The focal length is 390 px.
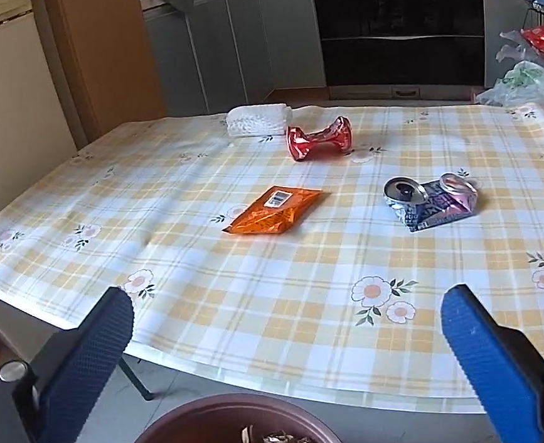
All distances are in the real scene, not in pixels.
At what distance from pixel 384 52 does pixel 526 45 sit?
0.830 metres

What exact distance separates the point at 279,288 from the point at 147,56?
965 millimetres

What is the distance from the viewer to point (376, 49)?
1.875 metres

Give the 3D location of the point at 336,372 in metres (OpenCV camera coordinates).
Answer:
(0.052, 0.127, 0.301)

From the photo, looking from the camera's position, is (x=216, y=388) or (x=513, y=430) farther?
(x=216, y=388)

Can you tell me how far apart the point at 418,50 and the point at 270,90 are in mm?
871

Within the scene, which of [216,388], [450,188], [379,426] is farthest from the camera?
[216,388]

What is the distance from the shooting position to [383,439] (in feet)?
2.106

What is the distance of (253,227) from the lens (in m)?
0.473

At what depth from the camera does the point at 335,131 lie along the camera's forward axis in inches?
22.34

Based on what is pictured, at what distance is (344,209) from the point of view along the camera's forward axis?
480 millimetres

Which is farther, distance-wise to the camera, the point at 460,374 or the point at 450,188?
the point at 450,188

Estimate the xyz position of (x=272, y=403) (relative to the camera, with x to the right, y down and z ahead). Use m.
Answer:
(-0.002, 0.205, 0.400)

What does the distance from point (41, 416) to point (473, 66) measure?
216.1 centimetres

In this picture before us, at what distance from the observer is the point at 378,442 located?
25.19 inches

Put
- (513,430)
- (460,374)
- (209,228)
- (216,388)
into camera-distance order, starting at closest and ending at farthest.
(513,430) → (460,374) → (209,228) → (216,388)

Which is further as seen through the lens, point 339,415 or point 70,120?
point 70,120

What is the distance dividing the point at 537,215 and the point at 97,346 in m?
0.471

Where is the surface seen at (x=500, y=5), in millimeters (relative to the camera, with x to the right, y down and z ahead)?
(1119, -1033, 1428)

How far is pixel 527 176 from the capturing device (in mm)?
449

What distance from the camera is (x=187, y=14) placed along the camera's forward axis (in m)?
1.342

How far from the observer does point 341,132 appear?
1.810 feet

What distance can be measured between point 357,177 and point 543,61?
47.17 inches
